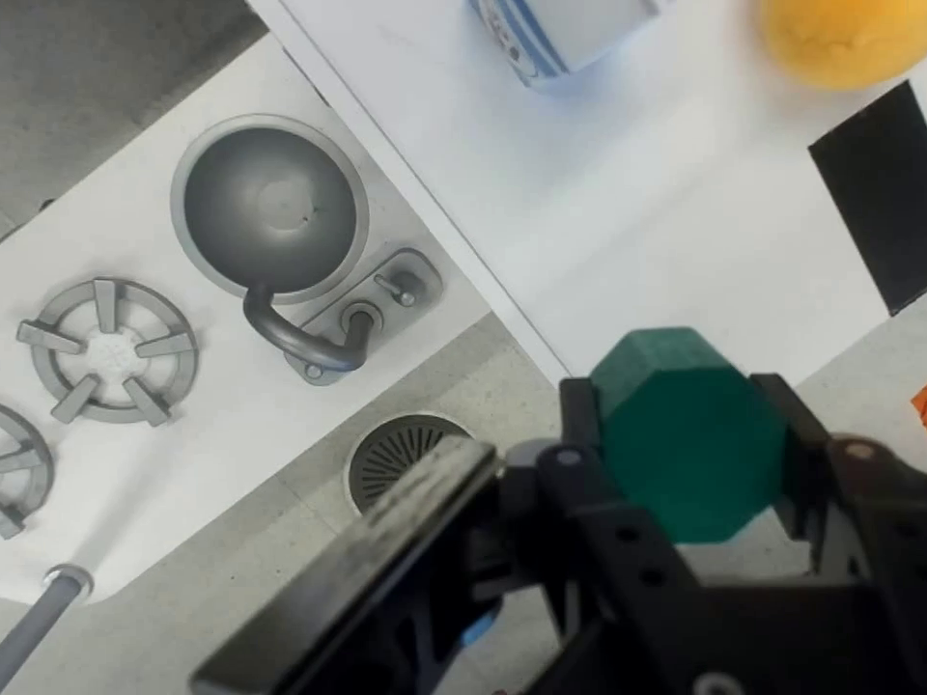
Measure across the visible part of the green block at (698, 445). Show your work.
Physical span ≈ 5.0 cm
Endpoints: (606, 356), (764, 509)
Apparent span = √((764 − 606)² + (509 − 356)²) = 220 px
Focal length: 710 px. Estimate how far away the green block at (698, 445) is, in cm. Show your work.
Depth = focal length × physical span / apparent span = 710 × 5.0 / 220 = 16.1 cm
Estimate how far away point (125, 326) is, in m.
0.603
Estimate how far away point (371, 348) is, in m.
0.660
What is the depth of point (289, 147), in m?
0.613
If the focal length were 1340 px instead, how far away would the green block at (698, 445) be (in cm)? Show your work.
Depth = focal length × physical span / apparent span = 1340 × 5.0 / 220 = 30.5 cm
